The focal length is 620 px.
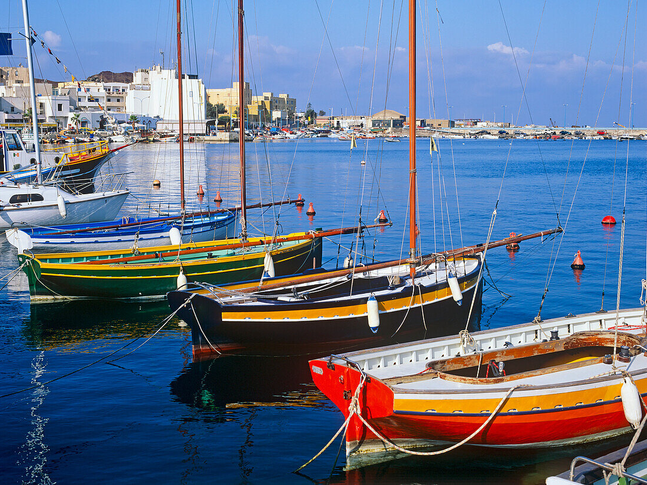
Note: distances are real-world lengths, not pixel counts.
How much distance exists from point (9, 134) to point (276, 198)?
23305mm

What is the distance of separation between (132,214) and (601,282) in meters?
33.0

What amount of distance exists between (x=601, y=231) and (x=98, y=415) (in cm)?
3487

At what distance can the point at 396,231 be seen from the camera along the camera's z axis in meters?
39.8

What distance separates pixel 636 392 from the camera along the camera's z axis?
10.7 meters

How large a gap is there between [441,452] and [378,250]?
23.1 meters

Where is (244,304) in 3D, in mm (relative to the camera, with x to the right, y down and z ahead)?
(-2102, 1650, 16565)

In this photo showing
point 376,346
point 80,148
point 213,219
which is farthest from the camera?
point 80,148

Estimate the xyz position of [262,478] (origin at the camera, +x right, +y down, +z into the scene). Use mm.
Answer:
(-1088, 4194, 10978)

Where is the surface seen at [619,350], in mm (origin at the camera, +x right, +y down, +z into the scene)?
(6241, 2274, 13041)

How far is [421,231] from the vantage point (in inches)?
1504

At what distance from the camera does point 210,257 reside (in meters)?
22.8

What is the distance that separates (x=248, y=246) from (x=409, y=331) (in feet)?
28.5

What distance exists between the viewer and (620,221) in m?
44.1

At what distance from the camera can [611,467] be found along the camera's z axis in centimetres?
725

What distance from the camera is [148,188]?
211 feet

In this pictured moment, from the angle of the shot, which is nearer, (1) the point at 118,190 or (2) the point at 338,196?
(1) the point at 118,190

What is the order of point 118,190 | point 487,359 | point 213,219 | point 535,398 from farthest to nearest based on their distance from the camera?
point 118,190 → point 213,219 → point 487,359 → point 535,398

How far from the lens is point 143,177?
77209 mm

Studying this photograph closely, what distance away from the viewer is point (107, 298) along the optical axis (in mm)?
22445

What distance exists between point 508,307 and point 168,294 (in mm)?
12882

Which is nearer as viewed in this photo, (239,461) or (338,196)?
(239,461)

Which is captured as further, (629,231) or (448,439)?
(629,231)
